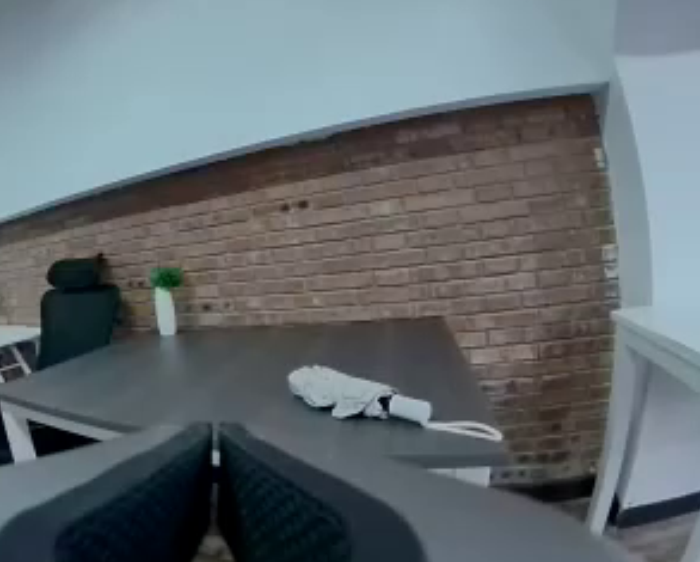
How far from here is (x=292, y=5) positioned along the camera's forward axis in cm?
109.4

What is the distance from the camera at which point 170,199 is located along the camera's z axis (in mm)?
1372

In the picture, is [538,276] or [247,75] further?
[538,276]

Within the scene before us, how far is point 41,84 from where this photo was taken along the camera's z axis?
122.7 centimetres

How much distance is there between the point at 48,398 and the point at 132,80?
1.298 m

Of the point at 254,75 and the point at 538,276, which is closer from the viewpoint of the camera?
the point at 254,75

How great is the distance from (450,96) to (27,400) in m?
1.487

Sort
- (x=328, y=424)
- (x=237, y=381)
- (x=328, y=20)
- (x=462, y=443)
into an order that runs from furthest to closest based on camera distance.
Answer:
1. (x=328, y=20)
2. (x=237, y=381)
3. (x=328, y=424)
4. (x=462, y=443)

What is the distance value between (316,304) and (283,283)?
0.150 meters

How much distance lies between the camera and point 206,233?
4.506ft

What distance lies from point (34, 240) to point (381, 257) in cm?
185.7

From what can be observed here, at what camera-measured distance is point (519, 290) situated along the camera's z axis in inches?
50.63

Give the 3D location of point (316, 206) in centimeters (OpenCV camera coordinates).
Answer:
(-11.4, -27.0, 131.8)

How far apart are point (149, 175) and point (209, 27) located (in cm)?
65.7

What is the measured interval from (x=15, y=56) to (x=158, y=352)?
77.96 inches

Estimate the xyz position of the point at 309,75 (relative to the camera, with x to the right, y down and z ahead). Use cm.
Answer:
(-10.1, -69.5, 112.7)

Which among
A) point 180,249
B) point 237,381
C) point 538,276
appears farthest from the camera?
point 180,249

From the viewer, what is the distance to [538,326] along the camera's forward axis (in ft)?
4.240

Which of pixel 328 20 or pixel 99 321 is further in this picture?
pixel 99 321

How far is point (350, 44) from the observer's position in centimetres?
110.0

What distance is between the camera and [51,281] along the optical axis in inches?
52.05

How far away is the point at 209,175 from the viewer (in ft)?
4.405

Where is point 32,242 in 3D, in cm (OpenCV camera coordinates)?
(-176.1, -19.2, 149.3)
